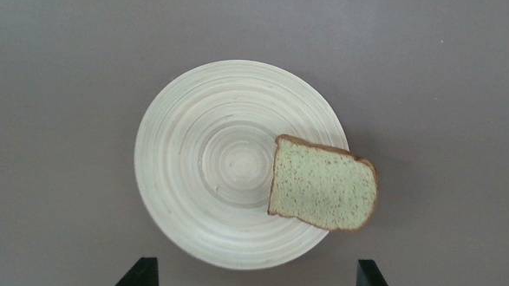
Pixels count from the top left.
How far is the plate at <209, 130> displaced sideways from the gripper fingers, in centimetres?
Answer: left 9.0
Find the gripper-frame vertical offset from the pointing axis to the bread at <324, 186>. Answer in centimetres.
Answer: down 2.4
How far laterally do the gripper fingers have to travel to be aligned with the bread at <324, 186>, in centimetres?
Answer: right 6.8
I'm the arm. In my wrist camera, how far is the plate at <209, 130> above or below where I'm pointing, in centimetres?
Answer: up 4.7
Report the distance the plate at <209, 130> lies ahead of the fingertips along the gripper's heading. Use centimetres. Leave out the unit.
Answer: 31.5
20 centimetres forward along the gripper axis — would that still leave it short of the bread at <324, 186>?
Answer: yes
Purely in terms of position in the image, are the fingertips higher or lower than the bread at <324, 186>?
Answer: lower
